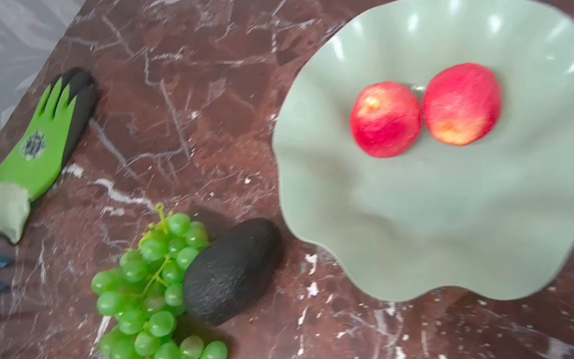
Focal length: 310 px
Input: Calculate the distance from the surface at <451, 117> to the surface at <122, 160>.
(A) 2 inches
(B) 3 inches
(C) 15 inches
(D) 7 inches
Output: C
Input: Give me the depth of the surface at <491, 58>.
(A) 14 inches
(B) 6 inches
(C) 20 inches
(D) 9 inches
Output: D
Input: Which of the two, the surface at <91, 40> or the surface at <451, 117>, is further from the camera?
(A) the surface at <451, 117>
(B) the surface at <91, 40>
Output: B
Input: Depth of the surface at <552, 269> from the viewer?
(A) 6 inches
(B) 22 inches
(C) 11 inches
Output: A
